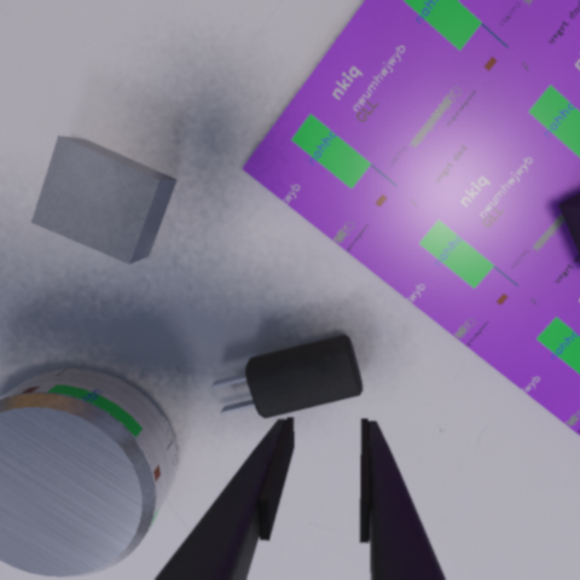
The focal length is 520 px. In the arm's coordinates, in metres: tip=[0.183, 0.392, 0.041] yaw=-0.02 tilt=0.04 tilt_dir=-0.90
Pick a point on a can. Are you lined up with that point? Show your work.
Can: at (65, 473)
Spot straight below the gripper: (333, 365)
Offset right in the picture ≈ -0.106 m
Offset up in the picture ≈ -0.040 m
Picture right, in the arm's axes = (cos(yaw), sin(yaw)) = (cos(-0.02), sin(-0.02)) = (1.000, -0.020)
Picture up, in the arm's axes = (-sin(yaw), cos(yaw)) = (0.020, 1.000)
Move = offset right · picture right + offset up · picture up = -0.106 · (1.000, -0.020) + (-0.040) · (0.020, 1.000) = (-0.107, -0.038) m
Target = tip + move = (0.183, 0.392) + (-0.107, -0.038) = (0.076, 0.354) m
Distance to move = √((-0.107)² + (-0.038)²) = 0.114 m
Lined up (within 0.02 m)? 0.114 ≥ 0.02, so no
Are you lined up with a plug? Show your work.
Plug: at (299, 377)
Spot straight below the gripper: (333, 365)
Offset right in the picture ≈ -0.014 m
Offset up in the picture ≈ -0.005 m
Picture right, in the arm's axes = (cos(yaw), sin(yaw)) = (cos(-0.02), sin(-0.02)) = (1.000, -0.020)
Picture up, in the arm's axes = (-sin(yaw), cos(yaw)) = (0.020, 1.000)
Move = offset right · picture right + offset up · picture up = -0.014 · (1.000, -0.020) + (-0.005) · (0.020, 1.000) = (-0.014, -0.005) m
Target = tip + move = (0.183, 0.392) + (-0.014, -0.005) = (0.169, 0.387) m
Distance to move = √((-0.014)² + (-0.005)²) = 0.015 m
Lined up (within 0.02 m)? 0.015 < 0.02, so yes
